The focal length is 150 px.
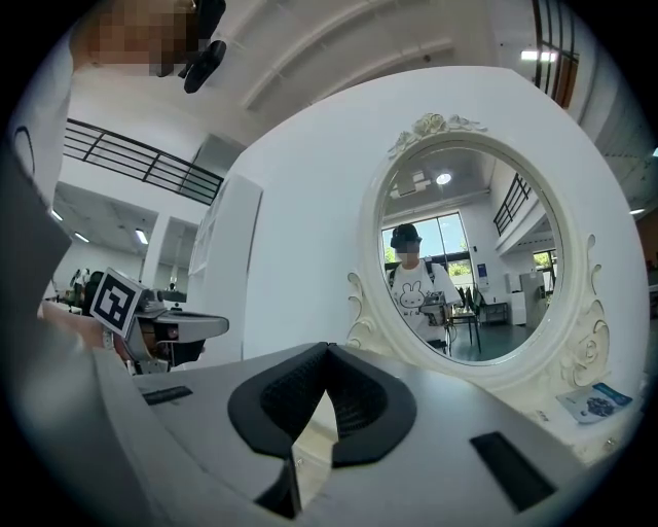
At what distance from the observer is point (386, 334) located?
31.1cm

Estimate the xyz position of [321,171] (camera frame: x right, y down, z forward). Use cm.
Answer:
(-3.7, -42.8, 66.7)

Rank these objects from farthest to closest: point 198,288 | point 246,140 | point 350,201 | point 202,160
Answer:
1. point 246,140
2. point 202,160
3. point 198,288
4. point 350,201

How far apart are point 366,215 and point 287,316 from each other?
1.568 feet

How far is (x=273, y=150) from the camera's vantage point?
1.189 meters

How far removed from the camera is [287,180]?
0.850 meters

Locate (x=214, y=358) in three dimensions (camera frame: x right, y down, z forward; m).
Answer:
(-0.615, 0.517, 0.637)

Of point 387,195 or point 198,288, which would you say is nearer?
point 387,195

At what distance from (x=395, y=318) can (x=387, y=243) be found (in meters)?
0.186

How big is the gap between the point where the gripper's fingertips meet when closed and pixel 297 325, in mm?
493

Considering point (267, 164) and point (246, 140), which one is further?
point (246, 140)

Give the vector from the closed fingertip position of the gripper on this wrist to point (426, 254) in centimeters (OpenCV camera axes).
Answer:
(23.7, -7.1, 22.7)

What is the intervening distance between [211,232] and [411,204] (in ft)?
3.935

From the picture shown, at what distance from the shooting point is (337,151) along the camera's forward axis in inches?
24.81

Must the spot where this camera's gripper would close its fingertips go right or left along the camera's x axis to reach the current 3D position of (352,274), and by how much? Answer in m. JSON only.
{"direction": "right", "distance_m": 0.066}

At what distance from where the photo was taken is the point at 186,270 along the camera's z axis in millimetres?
4178

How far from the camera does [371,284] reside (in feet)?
1.168

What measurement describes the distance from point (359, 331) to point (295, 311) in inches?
11.65

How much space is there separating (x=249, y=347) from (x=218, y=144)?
5132 mm

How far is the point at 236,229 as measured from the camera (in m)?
0.874

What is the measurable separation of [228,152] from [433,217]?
5237mm

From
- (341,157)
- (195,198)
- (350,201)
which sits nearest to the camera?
(350,201)

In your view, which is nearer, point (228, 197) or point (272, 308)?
point (272, 308)

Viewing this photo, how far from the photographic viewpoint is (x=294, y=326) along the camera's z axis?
55.8cm

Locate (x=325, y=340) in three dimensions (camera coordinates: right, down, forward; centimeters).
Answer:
(-1.2, 24.9, 46.4)

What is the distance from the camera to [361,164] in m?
0.527

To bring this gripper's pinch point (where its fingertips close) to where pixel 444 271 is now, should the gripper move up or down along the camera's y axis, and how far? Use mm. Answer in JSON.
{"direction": "up", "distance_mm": 33}
